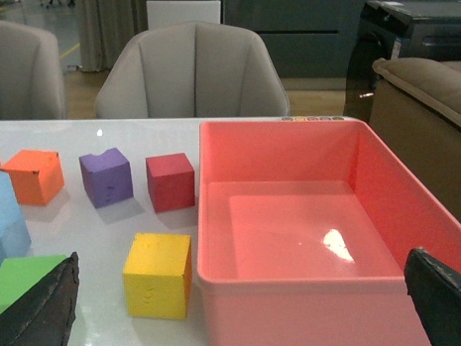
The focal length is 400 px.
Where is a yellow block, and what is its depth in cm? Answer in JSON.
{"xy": [159, 275], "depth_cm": 37.2}
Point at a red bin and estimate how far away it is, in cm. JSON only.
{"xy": [312, 319], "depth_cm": 33.3}
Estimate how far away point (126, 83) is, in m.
0.997
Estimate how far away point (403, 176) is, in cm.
46.1
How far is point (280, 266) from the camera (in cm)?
46.9
